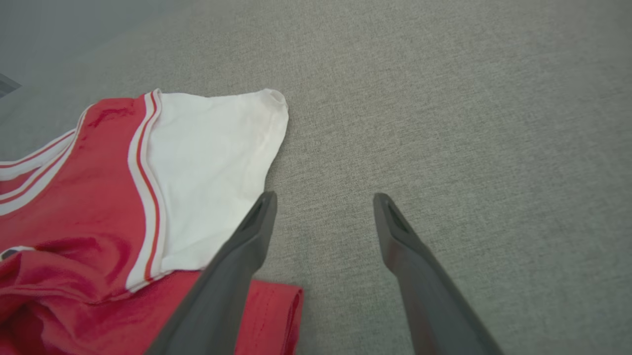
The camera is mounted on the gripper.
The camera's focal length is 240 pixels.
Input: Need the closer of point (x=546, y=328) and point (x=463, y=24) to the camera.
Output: Point (x=546, y=328).
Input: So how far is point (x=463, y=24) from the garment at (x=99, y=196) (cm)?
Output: 30.1cm.
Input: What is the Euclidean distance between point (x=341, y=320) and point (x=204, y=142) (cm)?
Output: 14.6cm.
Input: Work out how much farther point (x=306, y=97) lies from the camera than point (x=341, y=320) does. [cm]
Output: 5.3cm.
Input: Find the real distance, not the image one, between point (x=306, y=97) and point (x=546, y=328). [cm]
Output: 18.5cm.
